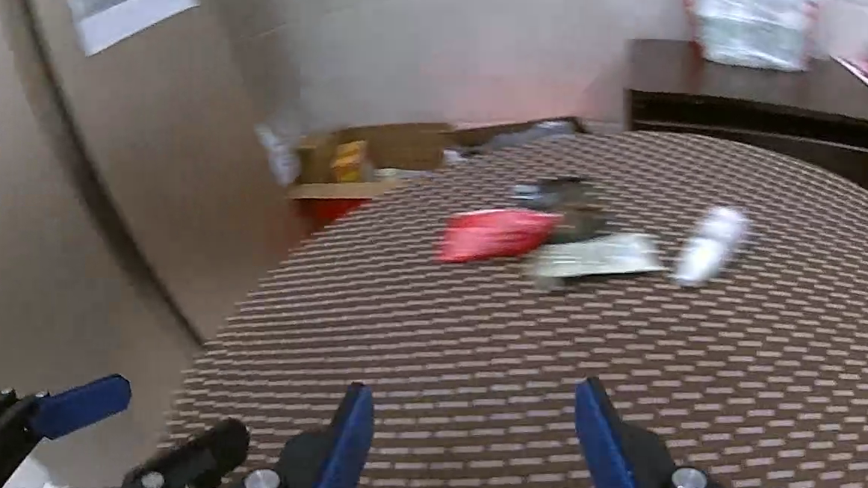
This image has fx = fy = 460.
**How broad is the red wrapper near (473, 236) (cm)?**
3.1

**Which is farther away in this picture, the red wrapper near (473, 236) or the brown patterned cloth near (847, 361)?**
red wrapper

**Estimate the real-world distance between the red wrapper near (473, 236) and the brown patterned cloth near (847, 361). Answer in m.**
0.238

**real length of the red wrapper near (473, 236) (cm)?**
7.5

